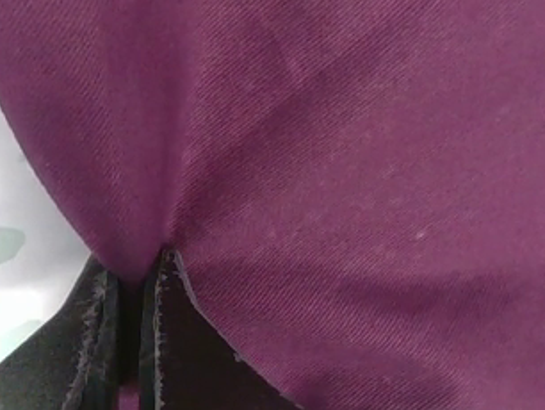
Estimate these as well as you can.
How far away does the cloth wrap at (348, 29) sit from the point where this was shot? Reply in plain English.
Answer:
It's 14.4 cm away.
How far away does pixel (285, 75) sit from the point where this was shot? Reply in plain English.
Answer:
It's 14.6 cm away.
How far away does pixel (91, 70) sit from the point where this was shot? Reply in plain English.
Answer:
It's 12.5 cm away.
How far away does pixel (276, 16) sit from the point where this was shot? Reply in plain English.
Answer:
It's 14.0 cm away.
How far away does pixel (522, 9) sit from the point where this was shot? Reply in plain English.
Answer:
It's 15.3 cm away.
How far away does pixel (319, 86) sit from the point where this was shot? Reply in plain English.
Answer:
It's 14.8 cm away.
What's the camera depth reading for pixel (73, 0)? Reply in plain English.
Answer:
It's 12.0 cm away.
